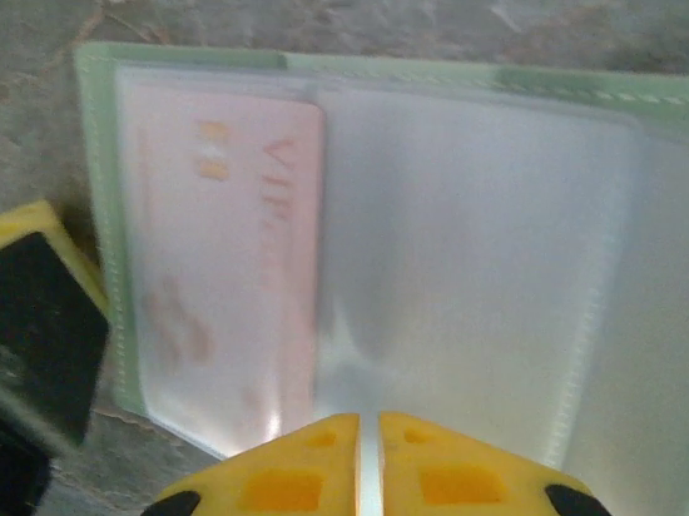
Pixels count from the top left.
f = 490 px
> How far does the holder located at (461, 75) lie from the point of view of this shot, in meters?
0.084
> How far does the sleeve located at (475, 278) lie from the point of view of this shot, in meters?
0.092
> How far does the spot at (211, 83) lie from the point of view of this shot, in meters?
0.113
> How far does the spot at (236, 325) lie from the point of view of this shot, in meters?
0.129
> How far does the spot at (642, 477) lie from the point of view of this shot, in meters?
0.084
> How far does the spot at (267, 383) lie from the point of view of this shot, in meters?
0.129
